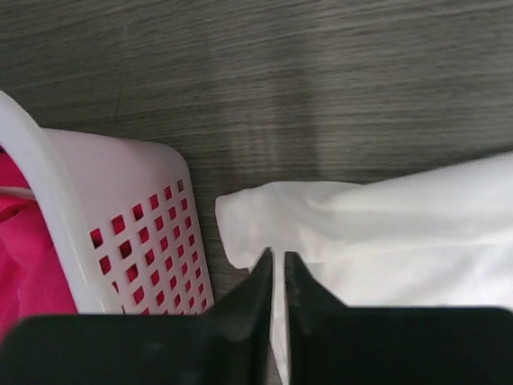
**Along the approach direction, how far is the white basket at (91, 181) past the fingertips?**
0.6 centimeters

**The gripper needs to line up with the white basket; what side-to-side move does that take?**
left by 6.5 centimeters

